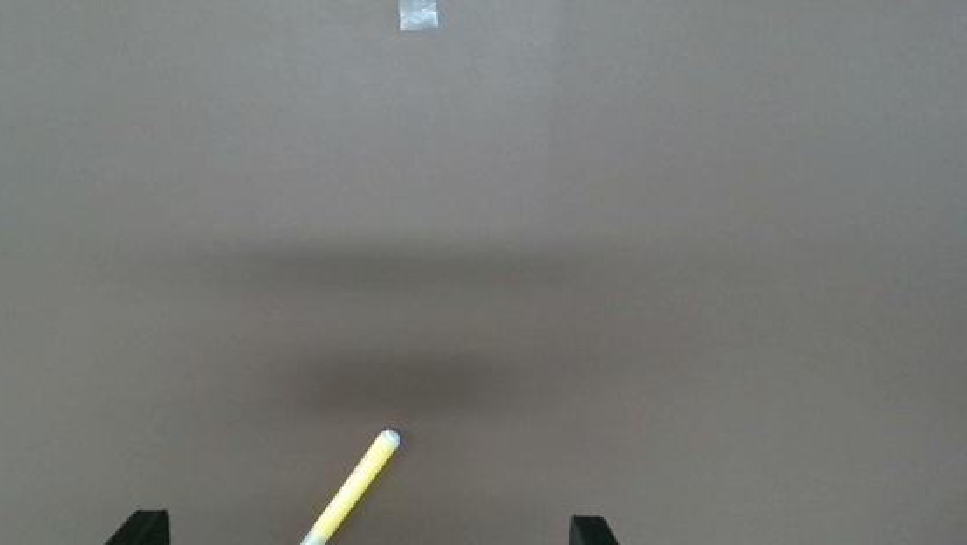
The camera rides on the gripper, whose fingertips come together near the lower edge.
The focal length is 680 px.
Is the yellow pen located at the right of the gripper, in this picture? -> No.
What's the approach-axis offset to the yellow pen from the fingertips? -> 32.3 centimeters.
